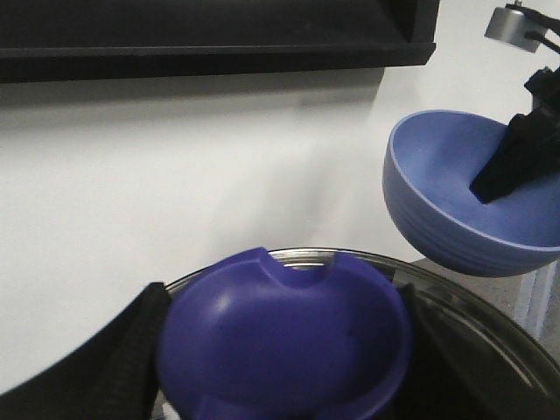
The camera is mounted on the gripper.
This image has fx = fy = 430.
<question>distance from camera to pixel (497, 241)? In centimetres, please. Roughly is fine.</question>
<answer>Close to 26 centimetres.</answer>
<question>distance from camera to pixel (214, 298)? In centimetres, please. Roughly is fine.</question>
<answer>Close to 10 centimetres.</answer>
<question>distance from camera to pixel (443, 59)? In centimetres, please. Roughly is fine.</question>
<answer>Close to 57 centimetres.</answer>
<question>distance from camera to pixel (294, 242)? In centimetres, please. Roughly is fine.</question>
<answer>Close to 55 centimetres.</answer>
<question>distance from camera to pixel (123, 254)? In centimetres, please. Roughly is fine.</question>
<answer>Close to 44 centimetres.</answer>
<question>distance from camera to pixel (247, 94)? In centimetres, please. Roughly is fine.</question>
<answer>Close to 45 centimetres.</answer>
